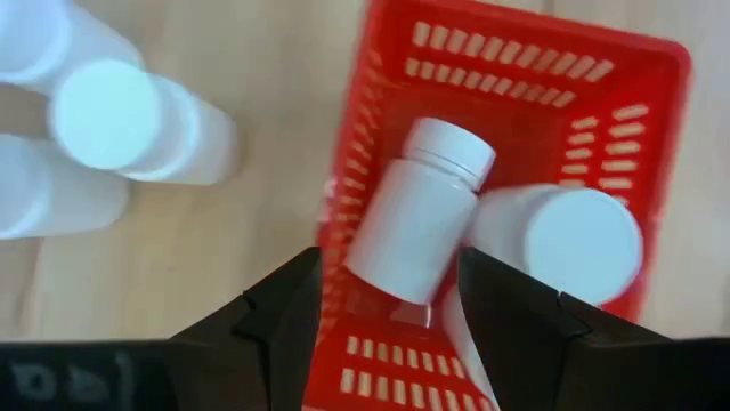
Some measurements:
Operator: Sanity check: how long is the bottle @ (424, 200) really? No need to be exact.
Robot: 7 cm
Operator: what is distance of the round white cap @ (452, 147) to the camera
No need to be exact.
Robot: 14 cm
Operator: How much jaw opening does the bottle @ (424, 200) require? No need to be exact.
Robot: 4 cm
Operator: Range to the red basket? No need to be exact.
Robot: 16 cm
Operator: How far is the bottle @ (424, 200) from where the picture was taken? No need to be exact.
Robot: 14 cm
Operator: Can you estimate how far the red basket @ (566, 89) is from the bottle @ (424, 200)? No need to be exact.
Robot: 8 cm
